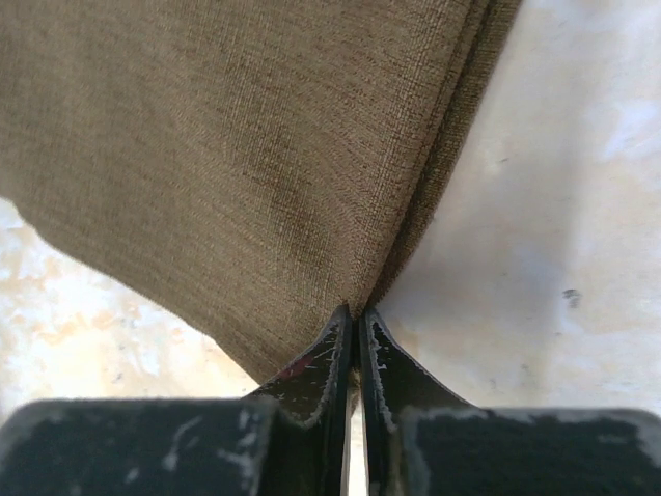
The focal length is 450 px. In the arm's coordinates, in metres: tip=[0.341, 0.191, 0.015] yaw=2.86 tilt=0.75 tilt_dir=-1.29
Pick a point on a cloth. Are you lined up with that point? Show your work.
Cloth: pixel (216, 139)
Spot straight below the gripper: (360, 312)
Error right in the picture ≈ -0.053 m
Error up in the picture ≈ 0.056 m
Picture right, in the arm's axes = (cos(yaw), sin(yaw)) = (cos(2.86), sin(2.86)) = (-0.961, 0.278)
Picture up, in the arm's axes = (-sin(yaw), cos(yaw)) = (-0.278, -0.961)
Move = error right × picture right + error up × picture up = -0.053 × (-0.961, 0.278) + 0.056 × (-0.278, -0.961) = (0.035, -0.069) m
Target = tip + move = (0.341, 0.191) + (0.035, -0.069) = (0.376, 0.122) m
Length of the move = √(0.035² + (-0.069)²) = 0.077 m
Lined up (within 0.02 m)? 0.077 ≥ 0.02, so no
